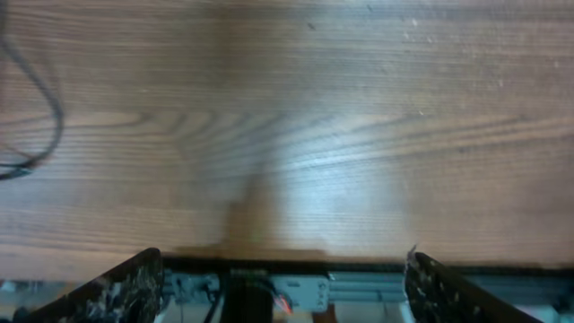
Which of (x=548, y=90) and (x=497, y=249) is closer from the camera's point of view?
(x=548, y=90)

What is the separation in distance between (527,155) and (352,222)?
0.19 metres

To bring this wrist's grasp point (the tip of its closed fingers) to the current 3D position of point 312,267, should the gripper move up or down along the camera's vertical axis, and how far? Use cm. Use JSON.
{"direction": "down", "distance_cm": 10.0}

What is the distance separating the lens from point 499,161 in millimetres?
295

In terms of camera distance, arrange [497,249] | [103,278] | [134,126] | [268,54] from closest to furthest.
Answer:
[103,278] → [268,54] → [134,126] → [497,249]

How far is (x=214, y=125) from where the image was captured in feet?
0.94

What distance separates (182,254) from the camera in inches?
15.22

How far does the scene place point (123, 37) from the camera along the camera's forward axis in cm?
24.6

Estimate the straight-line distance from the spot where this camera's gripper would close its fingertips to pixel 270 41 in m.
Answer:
0.20

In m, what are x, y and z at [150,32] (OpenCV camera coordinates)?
(-0.115, -0.108, 0.243)

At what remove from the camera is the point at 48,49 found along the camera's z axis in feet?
0.83

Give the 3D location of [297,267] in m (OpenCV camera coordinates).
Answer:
(0.012, 0.132, 0.362)

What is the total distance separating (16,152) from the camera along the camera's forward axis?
312 mm

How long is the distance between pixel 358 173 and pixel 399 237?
111 millimetres

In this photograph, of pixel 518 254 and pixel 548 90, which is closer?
pixel 548 90

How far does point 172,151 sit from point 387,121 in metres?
0.22

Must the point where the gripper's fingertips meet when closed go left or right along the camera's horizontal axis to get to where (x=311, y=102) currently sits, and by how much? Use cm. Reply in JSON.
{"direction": "right", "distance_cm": 2.3}

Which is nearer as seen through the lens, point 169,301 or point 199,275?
point 199,275

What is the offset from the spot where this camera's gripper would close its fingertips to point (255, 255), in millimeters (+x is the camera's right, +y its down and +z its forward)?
(-42, 88, 286)

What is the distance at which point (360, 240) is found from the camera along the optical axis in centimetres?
36.0

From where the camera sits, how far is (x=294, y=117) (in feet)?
0.91

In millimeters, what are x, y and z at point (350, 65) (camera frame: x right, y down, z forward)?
(54, -83, 250)

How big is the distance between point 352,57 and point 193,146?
17.7cm

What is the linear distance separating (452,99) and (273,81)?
0.536 feet

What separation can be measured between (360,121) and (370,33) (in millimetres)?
78

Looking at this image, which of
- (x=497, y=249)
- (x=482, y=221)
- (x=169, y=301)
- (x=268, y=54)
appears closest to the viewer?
(x=268, y=54)

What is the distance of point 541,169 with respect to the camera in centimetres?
29.7
